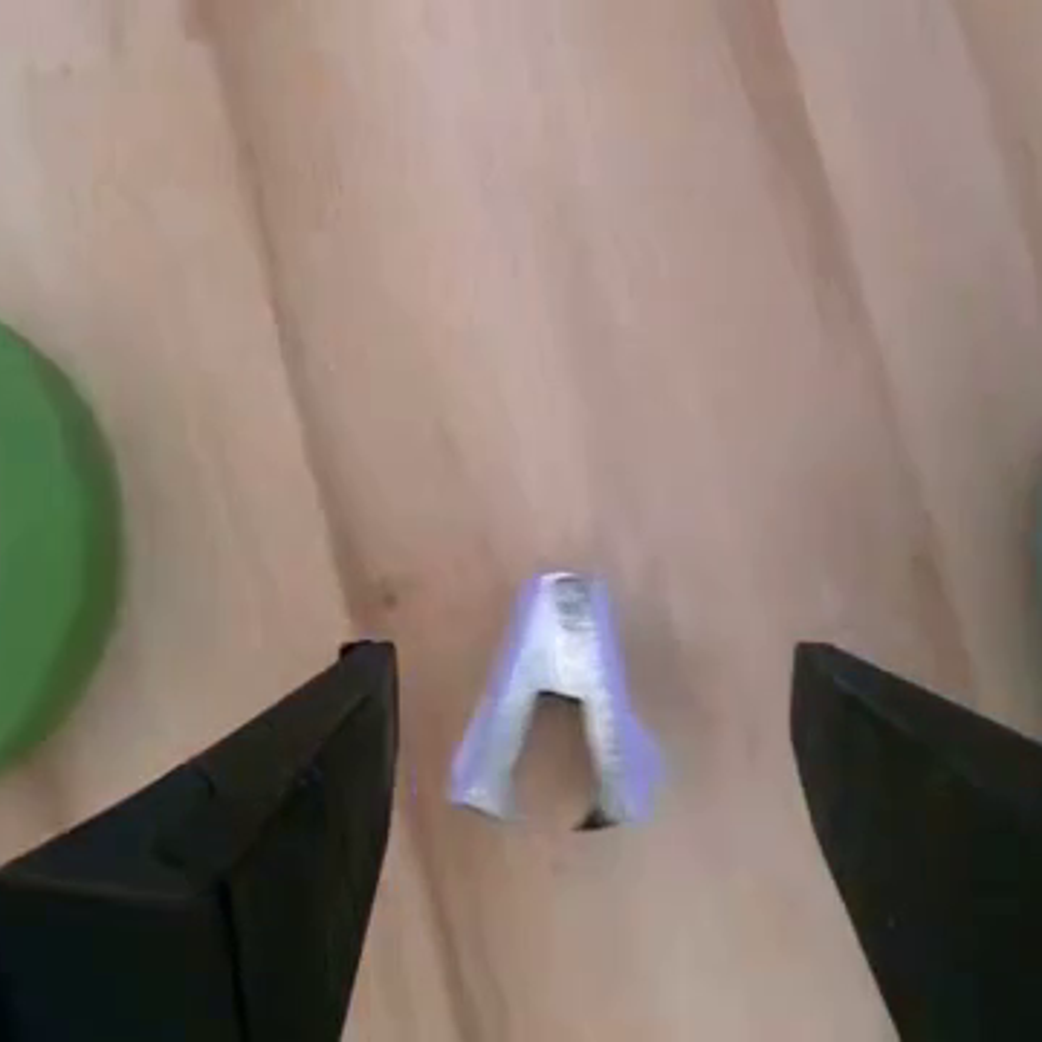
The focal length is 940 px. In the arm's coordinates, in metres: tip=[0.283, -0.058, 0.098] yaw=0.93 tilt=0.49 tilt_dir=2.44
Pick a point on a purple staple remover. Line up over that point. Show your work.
Purple staple remover: at (557, 661)
Going straight down, the gripper lands at: (550, 679)
Gap right in the picture ~ 0.001 m
Gap up in the picture ~ 0.005 m
Picture right, in the arm's axes = (cos(yaw), sin(yaw)) = (cos(0.93), sin(0.93)) = (0.598, 0.802)
Picture up, in the arm's axes = (-sin(yaw), cos(yaw)) = (-0.802, 0.598)
Move = gap right * picture right + gap up * picture up = 0.001 * (0.598, 0.802) + 0.005 * (-0.802, 0.598) = (-0.003, 0.004) m
Goal = tip + move = (0.283, -0.058) + (-0.003, 0.004) = (0.280, -0.054) m
Length of the move = sqrt((-0.003)**2 + 0.004**2) = 0.005 m
Lined up before moving (within 0.02 m)? 0.005 < 0.02, so yes
